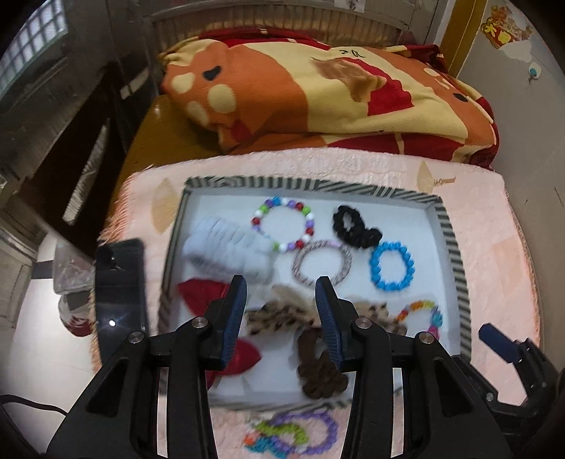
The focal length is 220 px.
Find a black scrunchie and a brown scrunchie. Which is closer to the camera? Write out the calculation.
Black scrunchie: at (357, 236), depth ≈ 22.3 cm
Brown scrunchie: at (324, 381), depth ≈ 15.6 cm
Depths: 15.6 < 22.3
Answer: brown scrunchie
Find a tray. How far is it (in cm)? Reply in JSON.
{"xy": [415, 219], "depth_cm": 25.7}
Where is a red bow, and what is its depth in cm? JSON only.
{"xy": [198, 292], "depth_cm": 18.7}
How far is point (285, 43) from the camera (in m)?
0.270
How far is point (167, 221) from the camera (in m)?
0.233
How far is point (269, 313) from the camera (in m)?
0.170
